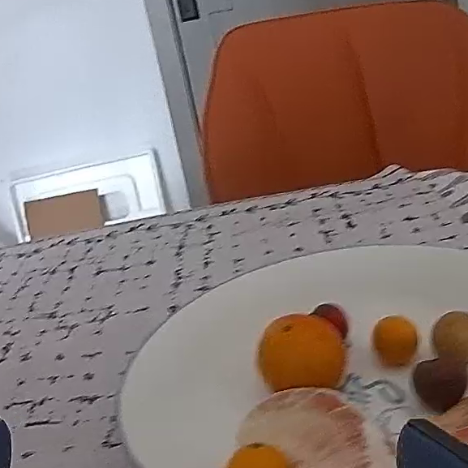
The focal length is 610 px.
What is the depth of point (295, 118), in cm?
75.4
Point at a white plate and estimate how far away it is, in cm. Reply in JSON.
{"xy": [194, 384], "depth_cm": 28.1}
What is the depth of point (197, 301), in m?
0.317
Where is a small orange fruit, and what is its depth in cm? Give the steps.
Pixel: (302, 350)
Edges: (257, 355), (345, 348)
Apparent span = √((345 - 257)² + (355 - 348)²) = 88 px
Actual span ≈ 4.0 cm
Depth = focal length · actual span / apparent span = 610 · 4.0 / 88 = 27.7 cm
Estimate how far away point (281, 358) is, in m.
0.263
